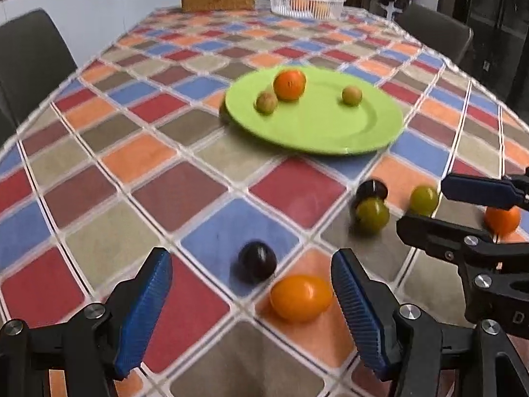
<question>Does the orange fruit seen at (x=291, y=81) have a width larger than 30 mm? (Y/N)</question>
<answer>Y</answer>
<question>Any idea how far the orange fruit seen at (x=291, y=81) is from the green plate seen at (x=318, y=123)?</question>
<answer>It's about 65 mm.</answer>
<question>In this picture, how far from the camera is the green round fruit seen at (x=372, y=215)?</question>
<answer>214 mm, roughly.</answer>
